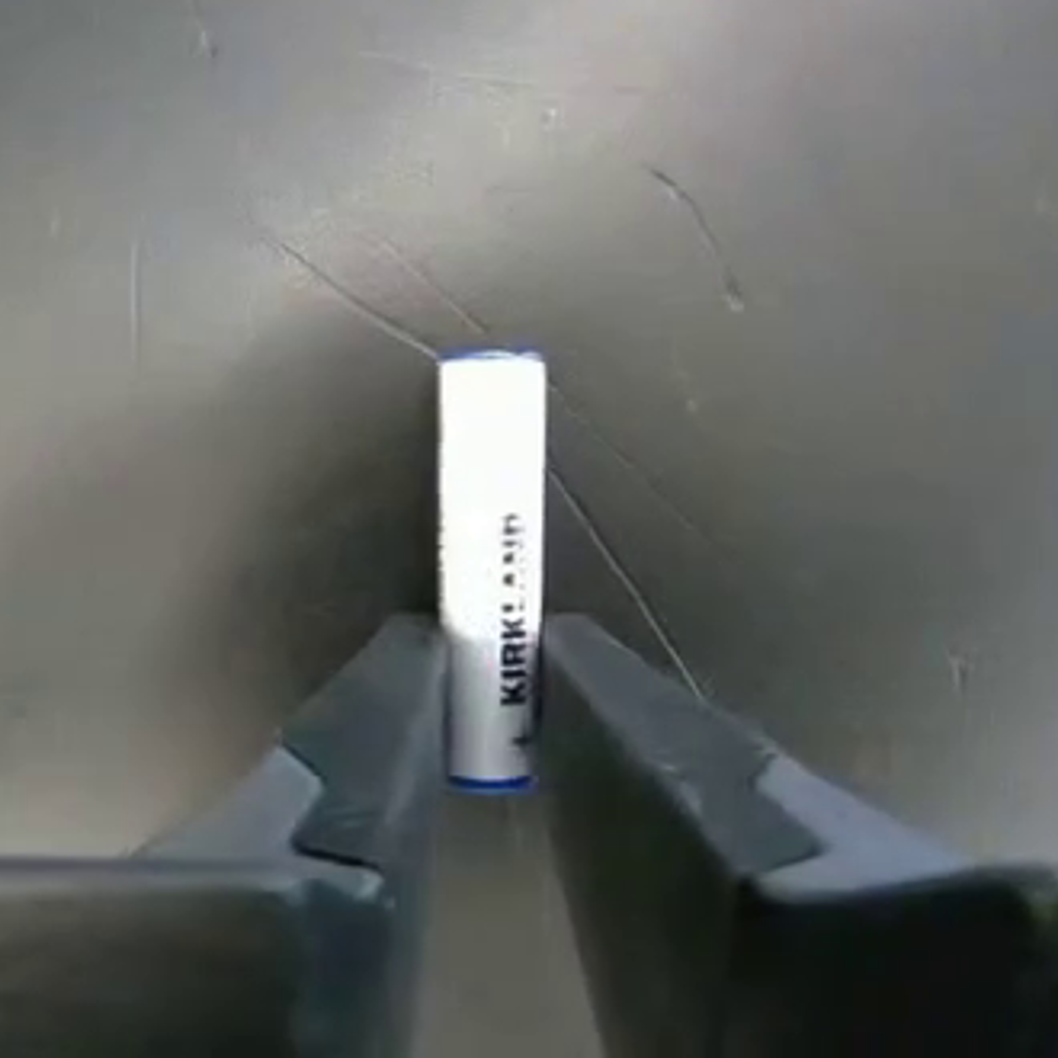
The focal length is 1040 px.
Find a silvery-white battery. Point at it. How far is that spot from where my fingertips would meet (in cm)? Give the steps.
Where the fingertips would meet: at (490, 673), depth: about 11.0 cm
Silvery-white battery: at (488, 546), depth: about 9.9 cm
Ahead = object depth - fingertip depth = 9.9 - 11.0 = -1.1 cm
Right of the fingertips: about -0.1 cm
Down from the fingertips: about -1.4 cm
Total distance = sqrt(ahead^2 + right^2 + down^2) = sqrt((-1.1)^2 + (-0.1)^2 + (-1.4)^2) = 1.8 cm
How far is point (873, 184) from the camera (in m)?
0.098
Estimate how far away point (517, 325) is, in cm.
10.1
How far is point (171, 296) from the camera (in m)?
0.100
